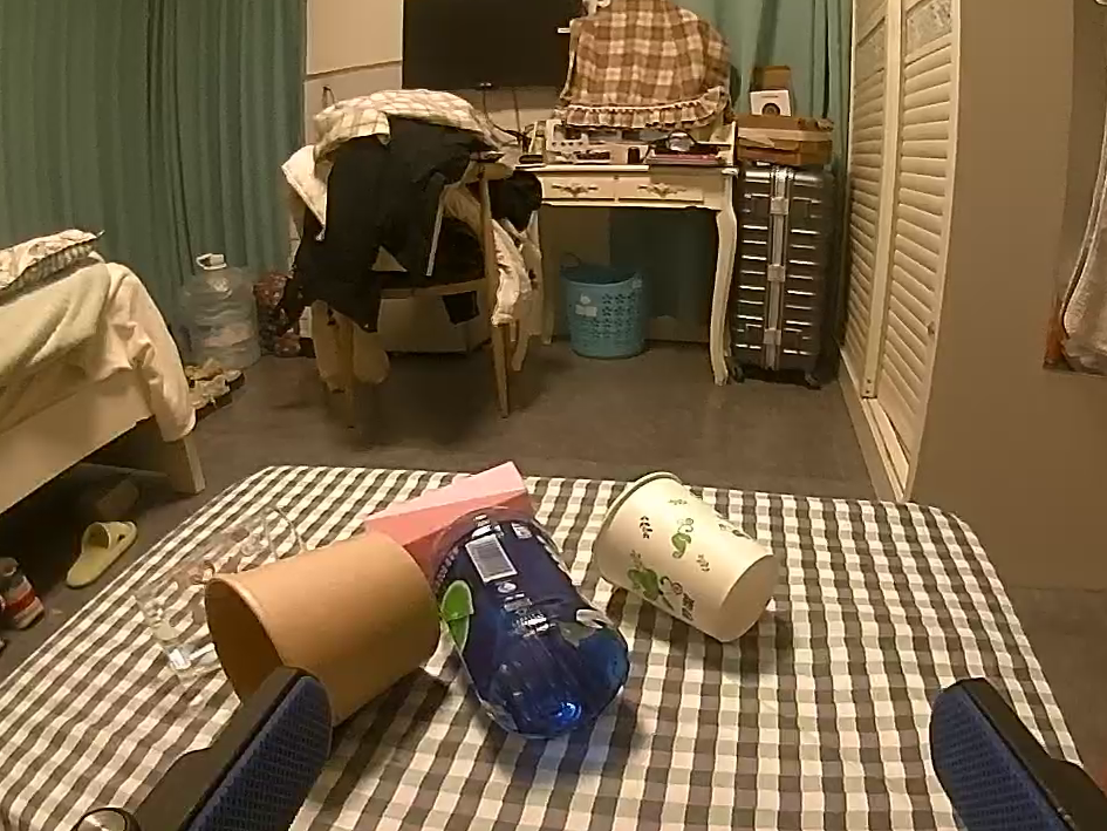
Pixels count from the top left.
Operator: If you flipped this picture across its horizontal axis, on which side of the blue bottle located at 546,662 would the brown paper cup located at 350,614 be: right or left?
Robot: left
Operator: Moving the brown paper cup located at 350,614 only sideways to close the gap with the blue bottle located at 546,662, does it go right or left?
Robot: right
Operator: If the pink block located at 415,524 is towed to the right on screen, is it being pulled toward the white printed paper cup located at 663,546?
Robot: yes
